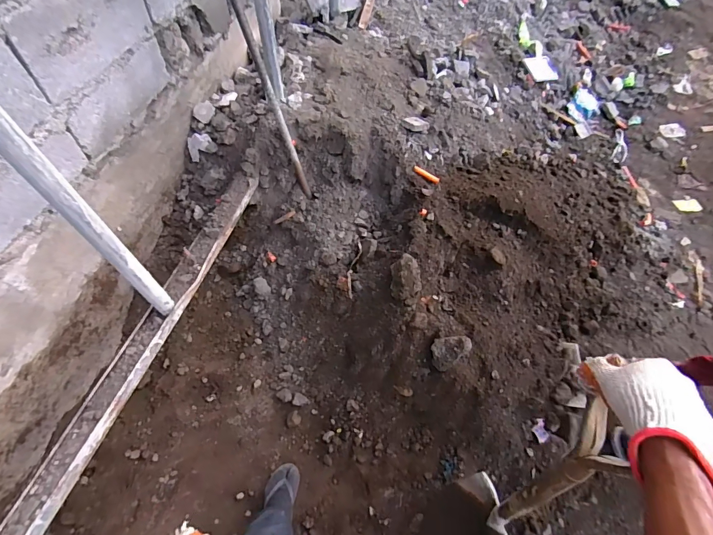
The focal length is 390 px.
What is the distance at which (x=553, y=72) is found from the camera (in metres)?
2.08

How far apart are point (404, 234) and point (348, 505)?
0.88 meters

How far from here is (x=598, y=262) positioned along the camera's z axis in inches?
63.32

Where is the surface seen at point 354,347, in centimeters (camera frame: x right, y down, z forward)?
(-0.6, 26.6, 128.2)

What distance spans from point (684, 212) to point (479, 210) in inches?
46.19

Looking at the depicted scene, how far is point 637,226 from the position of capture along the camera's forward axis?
5.752 ft

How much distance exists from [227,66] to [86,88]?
694 mm

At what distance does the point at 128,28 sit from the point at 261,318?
96.7 centimetres

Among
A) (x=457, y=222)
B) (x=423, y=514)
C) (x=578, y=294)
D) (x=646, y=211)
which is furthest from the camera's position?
(x=646, y=211)

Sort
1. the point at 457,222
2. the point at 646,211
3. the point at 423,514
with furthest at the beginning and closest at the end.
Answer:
the point at 646,211, the point at 457,222, the point at 423,514

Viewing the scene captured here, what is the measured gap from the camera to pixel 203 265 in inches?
47.49

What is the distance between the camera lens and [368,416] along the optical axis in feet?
4.20

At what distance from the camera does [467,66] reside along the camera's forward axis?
1.85m

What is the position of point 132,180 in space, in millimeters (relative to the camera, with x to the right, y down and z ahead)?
(-710, -275, 1226)

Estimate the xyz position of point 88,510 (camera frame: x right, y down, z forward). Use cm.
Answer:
(-78.7, 71.2, 113.3)

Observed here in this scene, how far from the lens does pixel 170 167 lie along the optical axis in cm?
138.3

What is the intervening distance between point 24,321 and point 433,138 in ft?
4.74

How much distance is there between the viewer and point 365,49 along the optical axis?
164.2 centimetres

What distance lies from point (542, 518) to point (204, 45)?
1908 mm

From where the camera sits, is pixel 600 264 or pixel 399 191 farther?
pixel 600 264

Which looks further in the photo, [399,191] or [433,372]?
[399,191]

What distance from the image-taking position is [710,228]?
182.0cm

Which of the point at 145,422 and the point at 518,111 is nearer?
the point at 145,422
